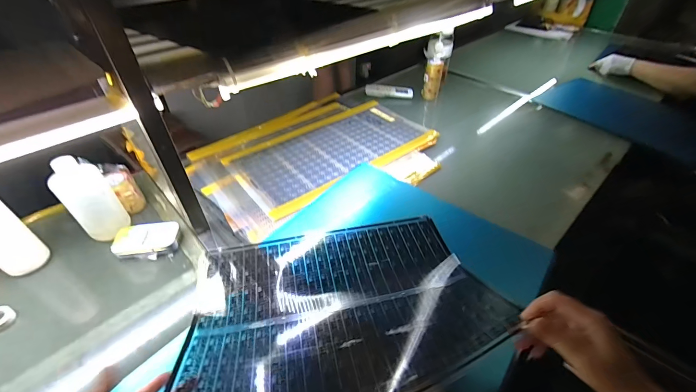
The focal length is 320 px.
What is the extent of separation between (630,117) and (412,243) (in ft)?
2.718

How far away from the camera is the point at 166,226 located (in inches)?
24.09

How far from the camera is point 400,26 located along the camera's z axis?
27.86 inches

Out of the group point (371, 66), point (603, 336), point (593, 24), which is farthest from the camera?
point (371, 66)

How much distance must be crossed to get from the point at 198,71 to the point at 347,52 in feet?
1.021

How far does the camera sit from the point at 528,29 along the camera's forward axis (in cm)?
146.7

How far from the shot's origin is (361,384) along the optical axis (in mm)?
396

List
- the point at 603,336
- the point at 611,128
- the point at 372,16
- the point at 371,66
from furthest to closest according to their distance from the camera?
the point at 371,66
the point at 611,128
the point at 372,16
the point at 603,336

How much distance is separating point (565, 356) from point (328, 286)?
0.334 meters

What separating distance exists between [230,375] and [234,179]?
44.6 cm

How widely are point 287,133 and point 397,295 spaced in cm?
56.8

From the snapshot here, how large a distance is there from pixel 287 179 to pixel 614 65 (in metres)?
1.099

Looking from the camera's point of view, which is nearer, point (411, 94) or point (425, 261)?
point (425, 261)

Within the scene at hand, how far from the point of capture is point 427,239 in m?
0.622

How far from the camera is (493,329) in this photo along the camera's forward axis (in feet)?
1.280

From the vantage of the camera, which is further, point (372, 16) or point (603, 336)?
point (372, 16)

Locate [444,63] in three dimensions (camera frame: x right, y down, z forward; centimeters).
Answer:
(29.6, -40.7, 98.3)

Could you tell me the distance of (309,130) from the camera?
35.29 inches

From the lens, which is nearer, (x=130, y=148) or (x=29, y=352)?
(x=29, y=352)

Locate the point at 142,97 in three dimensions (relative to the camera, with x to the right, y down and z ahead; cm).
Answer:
(-28.8, -13.8, 44.9)

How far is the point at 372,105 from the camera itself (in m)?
0.992

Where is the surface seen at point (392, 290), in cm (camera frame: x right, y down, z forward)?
(7.4, 15.6, 52.8)

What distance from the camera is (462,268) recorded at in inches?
21.90
